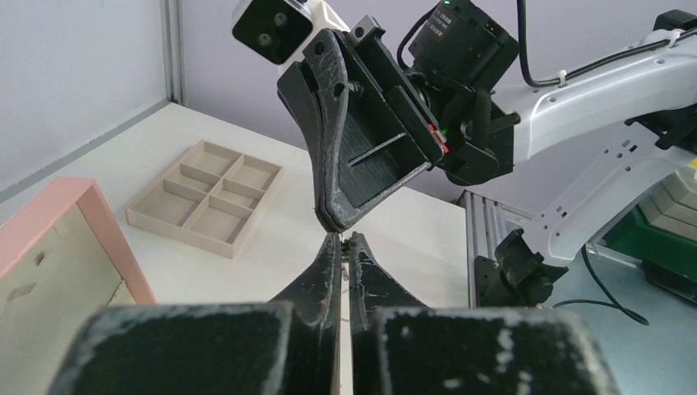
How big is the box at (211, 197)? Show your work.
Physical span ≈ 17.7 cm
Edge pixels: (157, 178), (260, 214)
Apparent span = √((260 - 157)² + (214 - 178)²) = 109 px
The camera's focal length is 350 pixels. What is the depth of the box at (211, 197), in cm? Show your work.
Distance = focal length × physical span / apparent span = 350 × 17.7 / 109 = 56.8 cm
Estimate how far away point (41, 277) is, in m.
0.230
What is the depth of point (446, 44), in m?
0.253
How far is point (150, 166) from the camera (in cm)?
62.4
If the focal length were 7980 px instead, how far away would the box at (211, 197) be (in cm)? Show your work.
Distance = focal length × physical span / apparent span = 7980 × 17.7 / 109 = 1295.8 cm
